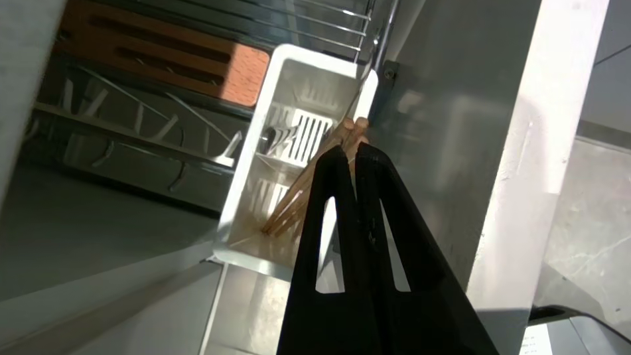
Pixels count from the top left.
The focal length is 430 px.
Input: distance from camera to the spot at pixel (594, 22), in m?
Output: 0.106 meters
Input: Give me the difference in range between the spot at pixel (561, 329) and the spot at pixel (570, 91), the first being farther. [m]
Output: 0.501 meters
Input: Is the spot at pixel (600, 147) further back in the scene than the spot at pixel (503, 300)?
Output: yes
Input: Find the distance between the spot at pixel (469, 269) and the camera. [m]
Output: 0.102 meters
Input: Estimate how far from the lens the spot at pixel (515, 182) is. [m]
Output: 0.102 meters
